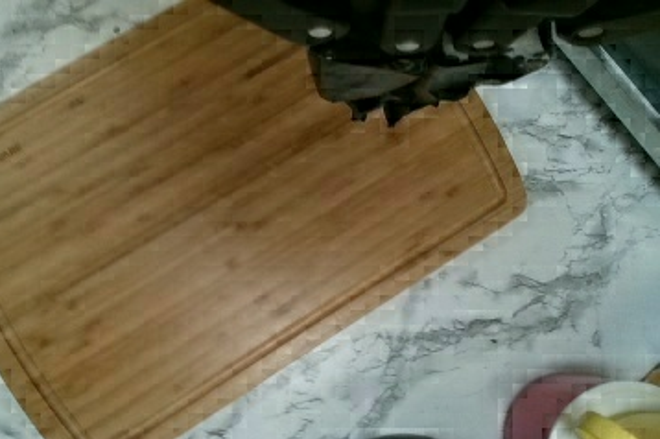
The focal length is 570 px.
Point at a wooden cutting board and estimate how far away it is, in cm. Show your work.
Position in the image: (177, 222)
Opposite edges: (123, 37), (306, 350)
Size in pixels = √((306 − 123)² + (350 − 37)²) = 363 px
True size ≈ 29.0 cm
Distance from the camera = focal length × true size / size in pixels = 570 × 29.0 / 363 = 45.5 cm
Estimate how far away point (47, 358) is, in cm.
41.7
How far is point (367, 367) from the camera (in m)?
0.43
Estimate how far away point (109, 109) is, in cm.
45.3
